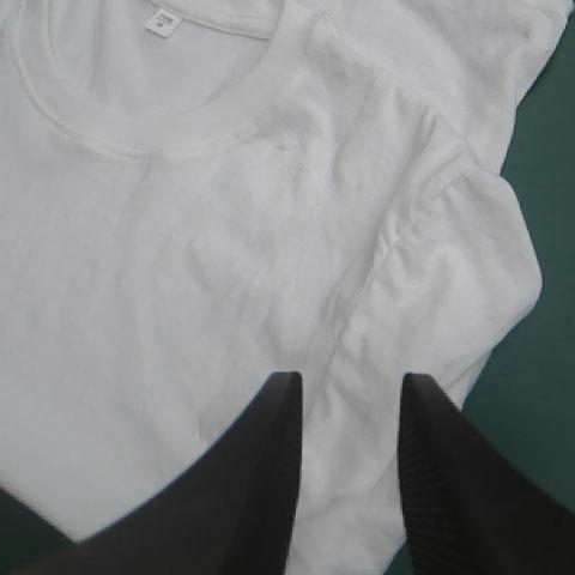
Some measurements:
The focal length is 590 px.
I need to point straight at the collar located at (143,114). How much left/right, how much up/down? left by 107 mm and up by 34 mm
How much further along its pointing direction must the tool tip go to reach the level of the collar located at (143,114)? 215 mm
